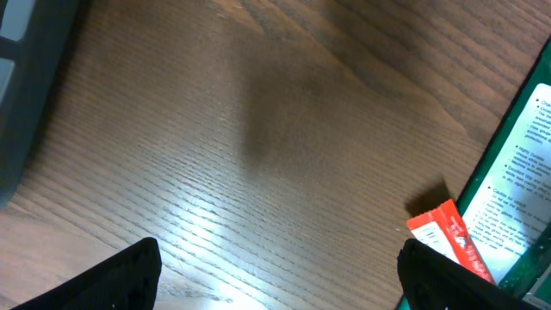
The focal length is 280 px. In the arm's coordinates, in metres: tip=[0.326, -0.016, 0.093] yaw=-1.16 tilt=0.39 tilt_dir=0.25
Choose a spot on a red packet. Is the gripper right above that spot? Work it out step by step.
Red packet: at (436, 227)
Going straight down, the gripper lands at: (266, 192)
Error right in the picture ≈ 0.115 m
Error up in the picture ≈ -0.021 m
Picture right, in the arm's axes = (cos(yaw), sin(yaw)) = (cos(-1.16), sin(-1.16)) = (0.399, -0.917)
Picture up, in the arm's axes = (-sin(yaw), cos(yaw)) = (0.917, 0.399)
Move = error right × picture right + error up × picture up = 0.115 × (0.399, -0.917) + (-0.021) × (0.917, 0.399) = (0.027, -0.114) m
Target = tip + move = (0.326, -0.016) + (0.027, -0.114) = (0.353, -0.130) m
Distance to move = √(0.027² + (-0.114)²) = 0.117 m
Lined up (within 0.02 m)? 0.117 ≥ 0.02, so no
